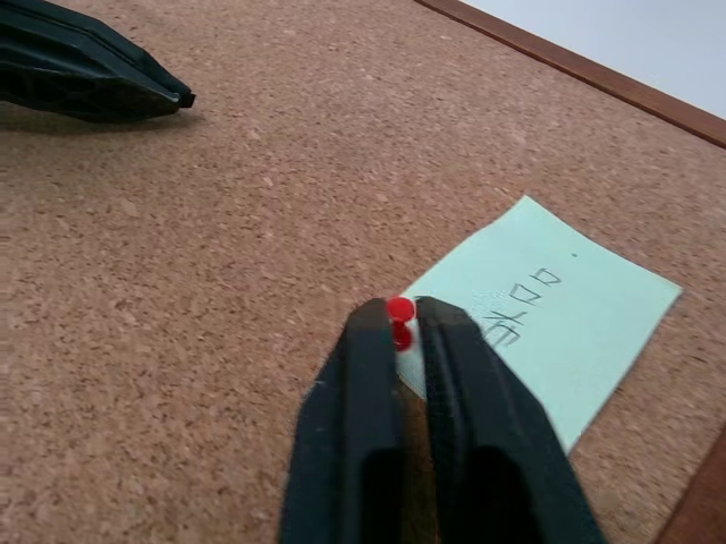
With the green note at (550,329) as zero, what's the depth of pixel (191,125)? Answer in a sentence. Pixel (191,125) is farther by 0.05 m.
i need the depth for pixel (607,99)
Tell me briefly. Maybe 0.19 m.
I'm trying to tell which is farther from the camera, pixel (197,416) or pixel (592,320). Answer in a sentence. I think pixel (592,320).
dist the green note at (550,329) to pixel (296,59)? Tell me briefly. approx 0.15 m
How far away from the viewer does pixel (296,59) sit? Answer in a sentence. Pixel (296,59) sits about 0.19 m away.
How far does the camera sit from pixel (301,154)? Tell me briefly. Maybe 0.15 m.
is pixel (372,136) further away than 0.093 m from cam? Yes.
